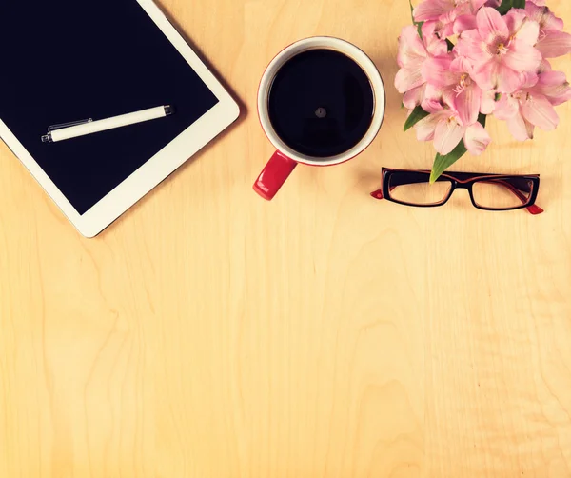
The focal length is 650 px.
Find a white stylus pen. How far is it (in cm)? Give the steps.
Position in the image: (104, 124)
Opposite edges: (42, 137), (173, 109)
Size in pixels = √((173 - 42)² + (137 - 109)²) = 134 px
Physical size ≈ 11.4 cm
Depth = focal length · physical size / size in pixels = 650 · 11.4 / 134 = 55.3 cm
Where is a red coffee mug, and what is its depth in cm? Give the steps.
Position in the image: (285, 150)
Opposite edges: (260, 194), (355, 48)
Size in pixels = √((355 - 260)² + (194 - 48)²) = 174 px
Physical size ≈ 13.6 cm
Depth = focal length · physical size / size in pixels = 650 · 13.6 / 174 = 50.8 cm
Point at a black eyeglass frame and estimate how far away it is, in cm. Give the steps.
Position in the image: (465, 185)
Opposite edges: (383, 183), (538, 192)
Size in pixels = √((538 - 383)² + (192 - 183)²) = 155 px
Physical size ≈ 13.5 cm
Depth = focal length · physical size / size in pixels = 650 · 13.5 / 155 = 56.6 cm
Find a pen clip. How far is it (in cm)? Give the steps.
Position in the image: (68, 125)
Opposite edges: (48, 129), (92, 119)
Size in pixels = √((92 - 48)² + (129 - 119)²) = 45 px
Physical size ≈ 3.9 cm
Depth = focal length · physical size / size in pixels = 650 · 3.9 / 45 = 56.3 cm
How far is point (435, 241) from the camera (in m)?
0.578
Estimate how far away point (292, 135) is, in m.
0.524
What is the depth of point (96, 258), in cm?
58.1
